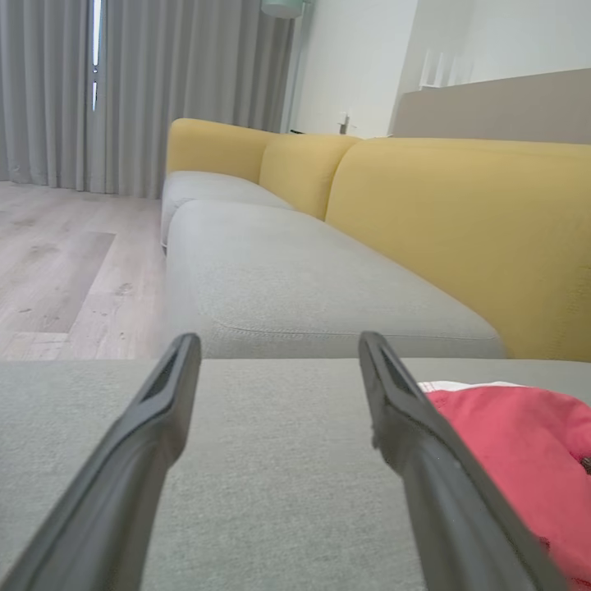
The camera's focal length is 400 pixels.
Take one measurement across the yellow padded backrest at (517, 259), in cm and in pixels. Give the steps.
Real size ≈ 41.9 cm
Endpoints: (506, 347), (532, 142)
Apparent size = √((532 − 506)² + (347 − 142)²) = 207 px
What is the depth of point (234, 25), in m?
3.07
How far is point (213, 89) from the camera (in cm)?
320.9
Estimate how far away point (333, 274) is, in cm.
75.4
